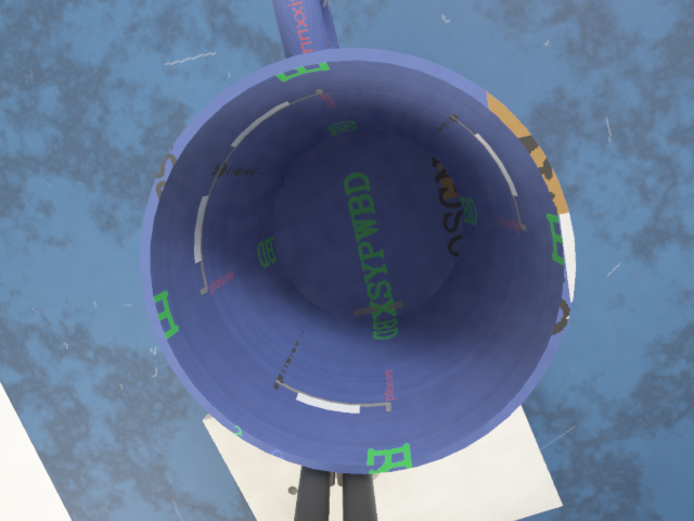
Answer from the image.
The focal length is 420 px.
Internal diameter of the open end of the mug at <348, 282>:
8.3 cm
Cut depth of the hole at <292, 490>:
0.3 cm
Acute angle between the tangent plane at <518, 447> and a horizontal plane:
0 degrees
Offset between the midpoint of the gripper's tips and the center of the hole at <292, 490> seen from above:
6.6 cm
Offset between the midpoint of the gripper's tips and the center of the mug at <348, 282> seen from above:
5.6 cm
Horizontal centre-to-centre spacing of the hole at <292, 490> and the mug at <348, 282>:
12.1 cm
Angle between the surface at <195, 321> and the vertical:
1 degree
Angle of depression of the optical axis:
78 degrees
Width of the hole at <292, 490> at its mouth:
0.4 cm
